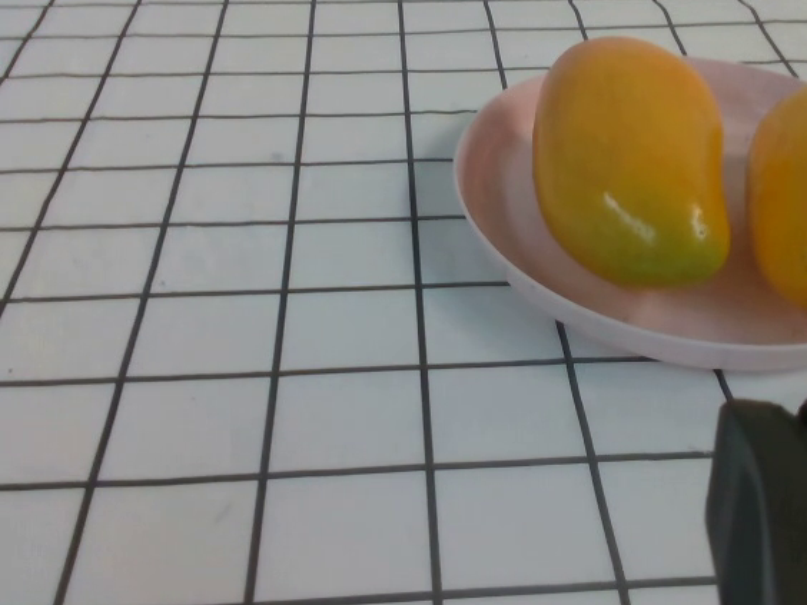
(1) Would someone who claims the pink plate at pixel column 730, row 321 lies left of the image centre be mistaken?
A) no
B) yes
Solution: B
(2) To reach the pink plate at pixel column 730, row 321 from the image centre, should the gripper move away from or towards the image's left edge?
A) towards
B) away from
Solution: B
